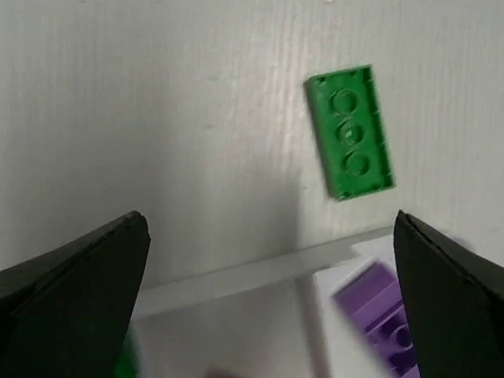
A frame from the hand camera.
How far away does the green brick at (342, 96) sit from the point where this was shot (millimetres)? 233 mm.
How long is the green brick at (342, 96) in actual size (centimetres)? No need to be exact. 6 cm.
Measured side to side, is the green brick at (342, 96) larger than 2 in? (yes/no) No.
